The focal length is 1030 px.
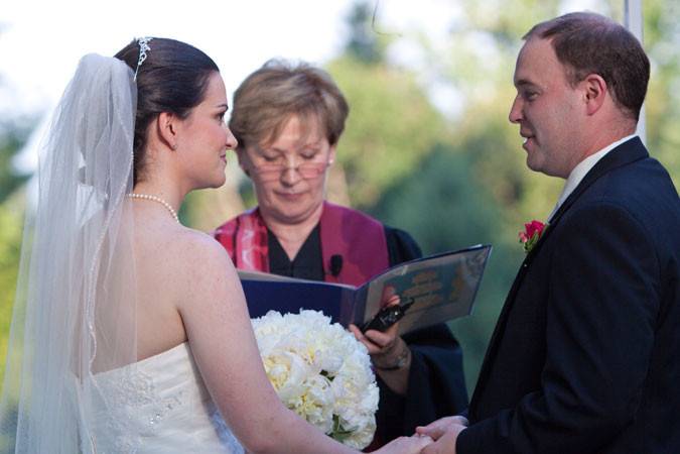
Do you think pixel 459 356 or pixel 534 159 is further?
pixel 459 356

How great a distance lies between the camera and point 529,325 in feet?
9.85

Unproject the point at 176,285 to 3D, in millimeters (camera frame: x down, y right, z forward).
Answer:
(161, -455, 2881)

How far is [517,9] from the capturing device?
1861 cm

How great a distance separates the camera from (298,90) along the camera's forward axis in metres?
4.45

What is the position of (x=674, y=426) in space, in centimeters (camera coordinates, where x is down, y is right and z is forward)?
(56, 94, 289)

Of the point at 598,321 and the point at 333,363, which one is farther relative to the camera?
the point at 333,363

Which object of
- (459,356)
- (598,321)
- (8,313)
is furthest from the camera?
(8,313)

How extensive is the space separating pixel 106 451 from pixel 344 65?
16104 millimetres

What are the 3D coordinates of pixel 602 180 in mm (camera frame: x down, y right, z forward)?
(-133, 745, 2928)

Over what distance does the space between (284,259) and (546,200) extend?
11.7 m

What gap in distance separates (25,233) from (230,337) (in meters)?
0.83

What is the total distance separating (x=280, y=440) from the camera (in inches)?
118

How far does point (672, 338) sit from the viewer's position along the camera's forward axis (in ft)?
9.25

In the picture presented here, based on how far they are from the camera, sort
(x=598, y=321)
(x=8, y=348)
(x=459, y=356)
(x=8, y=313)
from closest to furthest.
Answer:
(x=598, y=321) → (x=8, y=348) → (x=459, y=356) → (x=8, y=313)

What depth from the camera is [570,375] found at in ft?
8.95

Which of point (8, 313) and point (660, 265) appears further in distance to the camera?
point (8, 313)

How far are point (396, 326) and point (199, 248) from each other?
1334 millimetres

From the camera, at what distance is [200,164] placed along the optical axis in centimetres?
311

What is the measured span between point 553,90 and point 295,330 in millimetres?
1103

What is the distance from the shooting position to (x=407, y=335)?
14.7ft

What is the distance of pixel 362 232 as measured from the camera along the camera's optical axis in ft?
15.3

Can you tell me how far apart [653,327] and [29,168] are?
7.96 m
